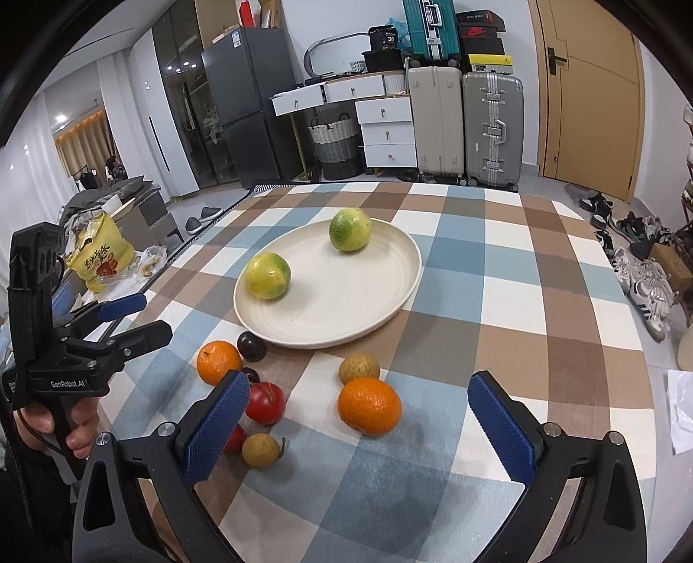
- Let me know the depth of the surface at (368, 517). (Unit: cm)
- 13.7 cm
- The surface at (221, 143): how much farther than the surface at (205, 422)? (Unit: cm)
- 214.9 cm
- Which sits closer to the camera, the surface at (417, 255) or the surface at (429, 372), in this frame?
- the surface at (429, 372)
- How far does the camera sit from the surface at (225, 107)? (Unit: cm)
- 167.3 cm
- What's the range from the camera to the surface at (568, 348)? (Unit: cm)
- 19.3 cm
